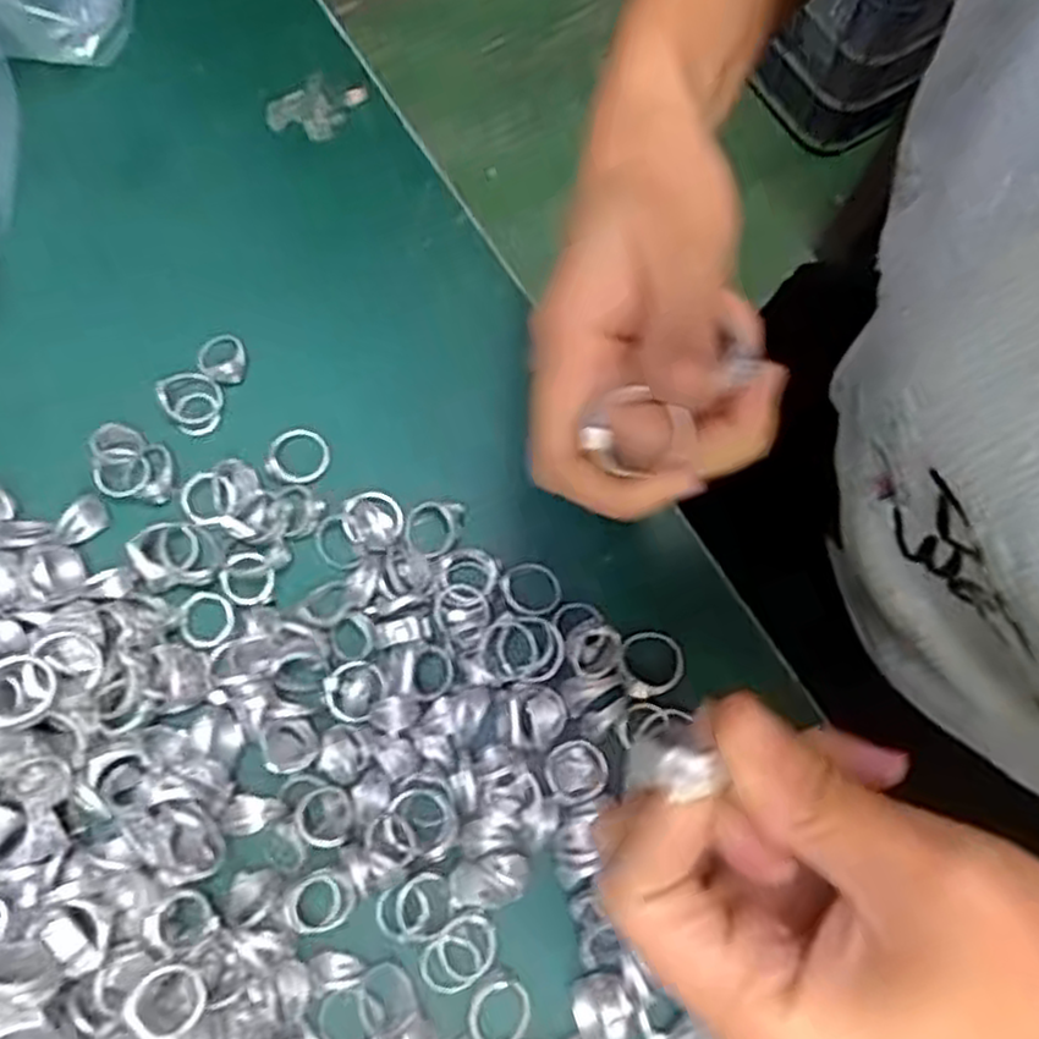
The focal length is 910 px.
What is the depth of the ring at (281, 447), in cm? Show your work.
Endpoints: (265, 459), (331, 459)
Physical span ≈ 2.7 cm
Apparent span = 331 - 265 = 66 px
Depth = focal length · physical span / apparent span = 910 · 2.7 / 66 = 37.2 cm
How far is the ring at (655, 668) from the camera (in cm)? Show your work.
Endpoints: (652, 630), (652, 698)
Physical span ≈ 2.7 cm
Apparent span = 698 - 630 = 68 px
Depth = focal length · physical span / apparent span = 910 · 2.7 / 68 = 36.1 cm
